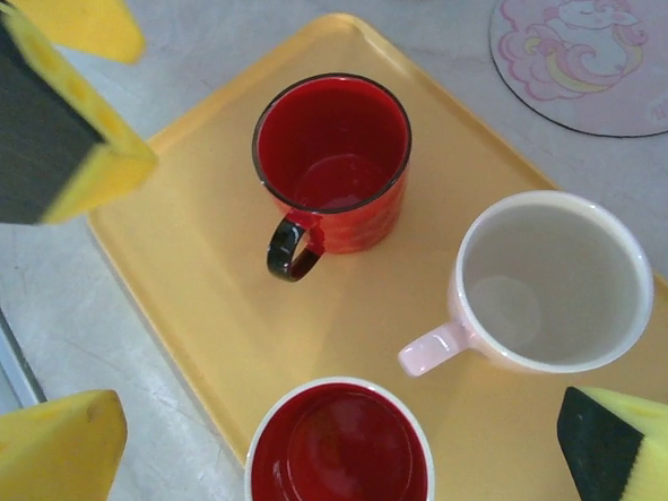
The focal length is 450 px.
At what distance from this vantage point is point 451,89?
346 millimetres

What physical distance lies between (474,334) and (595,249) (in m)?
0.074

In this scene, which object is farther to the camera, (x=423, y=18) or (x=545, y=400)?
(x=423, y=18)

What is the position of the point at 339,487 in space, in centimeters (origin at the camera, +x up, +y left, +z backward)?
(-13.9, -0.3, -26.1)

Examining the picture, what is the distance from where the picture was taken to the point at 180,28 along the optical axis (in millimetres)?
396

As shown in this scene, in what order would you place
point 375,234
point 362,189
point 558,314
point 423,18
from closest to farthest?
1. point 558,314
2. point 375,234
3. point 362,189
4. point 423,18

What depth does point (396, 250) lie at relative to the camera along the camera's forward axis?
308mm

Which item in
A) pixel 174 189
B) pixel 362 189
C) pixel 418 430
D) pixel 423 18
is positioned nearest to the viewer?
pixel 418 430

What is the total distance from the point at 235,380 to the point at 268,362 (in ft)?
0.079

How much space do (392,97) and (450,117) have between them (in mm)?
106

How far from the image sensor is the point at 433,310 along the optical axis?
0.292 metres

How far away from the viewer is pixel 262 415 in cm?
28.2

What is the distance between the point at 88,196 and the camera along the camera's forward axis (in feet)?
0.435

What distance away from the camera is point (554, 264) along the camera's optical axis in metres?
0.237

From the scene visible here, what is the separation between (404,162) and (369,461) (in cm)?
17.5

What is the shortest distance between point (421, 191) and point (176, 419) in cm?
22.6

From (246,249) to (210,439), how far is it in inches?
5.02

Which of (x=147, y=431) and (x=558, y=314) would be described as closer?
(x=558, y=314)

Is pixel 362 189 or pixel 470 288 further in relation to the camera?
pixel 362 189

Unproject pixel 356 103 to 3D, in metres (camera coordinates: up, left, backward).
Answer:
(0.090, -0.014, -0.272)

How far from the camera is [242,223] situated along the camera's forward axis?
1.072 ft

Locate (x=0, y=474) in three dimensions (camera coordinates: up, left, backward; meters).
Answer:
(-0.031, 0.047, -0.062)

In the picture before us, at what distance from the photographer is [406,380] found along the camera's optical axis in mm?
280
